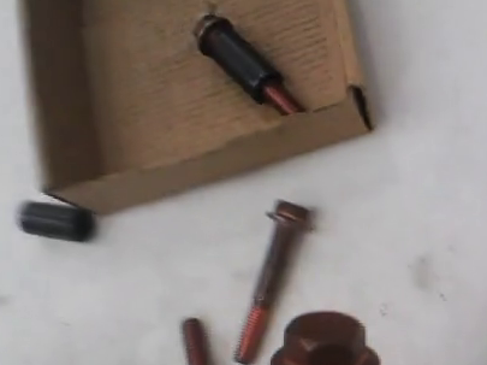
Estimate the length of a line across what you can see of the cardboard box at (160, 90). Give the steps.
Physical span ≈ 14.8 cm
Edge pixels: (34, 106), (361, 65)
Span in the image = √((361 − 34)² + (106 − 65)²) = 330 px
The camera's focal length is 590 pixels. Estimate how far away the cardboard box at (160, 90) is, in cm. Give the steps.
Depth = focal length × physical span ÷ span in the image = 590 × 14.8 ÷ 330 = 26.5 cm
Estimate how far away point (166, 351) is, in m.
0.259
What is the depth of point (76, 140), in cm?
27.5
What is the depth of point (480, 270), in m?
0.228
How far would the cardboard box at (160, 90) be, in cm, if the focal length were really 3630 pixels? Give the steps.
Depth = focal length × physical span ÷ span in the image = 3630 × 14.8 ÷ 330 = 162.8 cm
